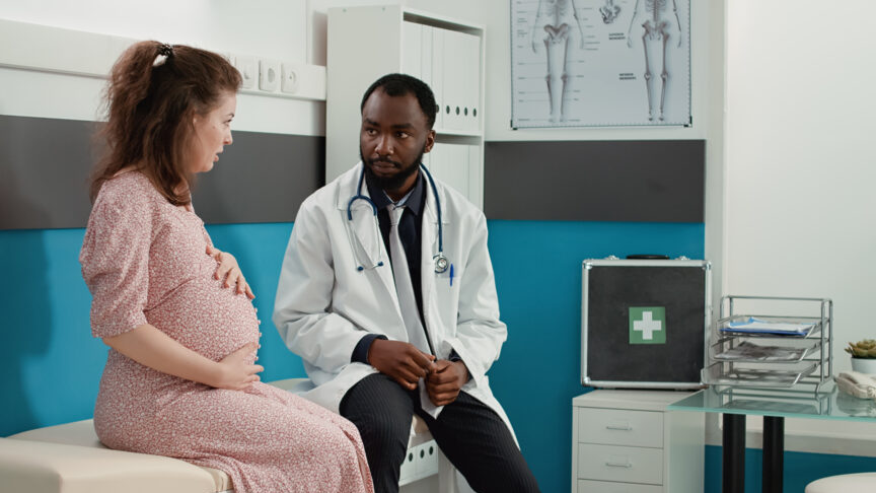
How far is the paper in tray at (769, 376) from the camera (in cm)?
282.6
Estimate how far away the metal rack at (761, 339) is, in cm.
287.1
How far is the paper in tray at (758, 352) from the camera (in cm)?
281.8
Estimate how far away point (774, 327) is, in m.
2.850
